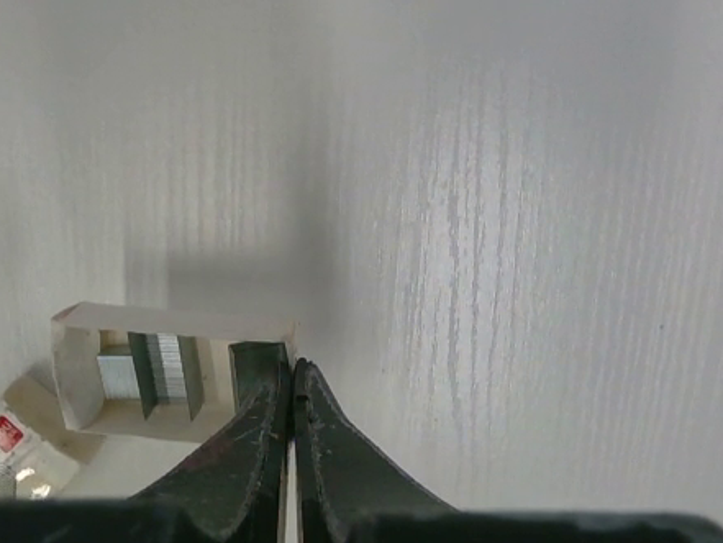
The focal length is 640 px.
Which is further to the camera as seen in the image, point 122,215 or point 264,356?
point 122,215

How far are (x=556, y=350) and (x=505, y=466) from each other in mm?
39

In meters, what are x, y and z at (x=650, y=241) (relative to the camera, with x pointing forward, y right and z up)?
(0.178, 0.077, 0.008)

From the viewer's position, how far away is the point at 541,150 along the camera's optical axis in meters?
0.171

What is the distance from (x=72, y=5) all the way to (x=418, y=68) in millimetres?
88

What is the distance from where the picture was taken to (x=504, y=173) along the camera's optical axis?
17.2cm

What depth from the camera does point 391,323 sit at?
18.1 centimetres

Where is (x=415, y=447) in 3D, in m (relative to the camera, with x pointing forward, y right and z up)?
(0.190, 0.016, -0.052)

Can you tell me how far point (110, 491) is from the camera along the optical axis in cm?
19.0

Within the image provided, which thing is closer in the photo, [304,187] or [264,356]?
[264,356]

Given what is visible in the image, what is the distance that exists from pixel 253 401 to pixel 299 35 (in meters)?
0.095

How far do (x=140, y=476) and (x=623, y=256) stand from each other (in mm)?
153

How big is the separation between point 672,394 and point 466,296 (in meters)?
0.068

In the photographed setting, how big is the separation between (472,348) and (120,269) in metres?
0.101

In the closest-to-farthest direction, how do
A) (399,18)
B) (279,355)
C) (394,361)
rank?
(279,355), (399,18), (394,361)

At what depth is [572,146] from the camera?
171mm

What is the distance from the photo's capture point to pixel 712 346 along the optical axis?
186 mm

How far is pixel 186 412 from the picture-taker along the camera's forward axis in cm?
15.0

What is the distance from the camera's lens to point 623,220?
17.6 cm

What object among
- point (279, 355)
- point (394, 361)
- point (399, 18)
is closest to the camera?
point (279, 355)

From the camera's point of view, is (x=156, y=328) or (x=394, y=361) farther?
(x=394, y=361)

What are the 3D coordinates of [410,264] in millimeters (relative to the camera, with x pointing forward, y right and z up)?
(177, 13, 2)

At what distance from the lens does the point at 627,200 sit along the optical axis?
0.575 ft
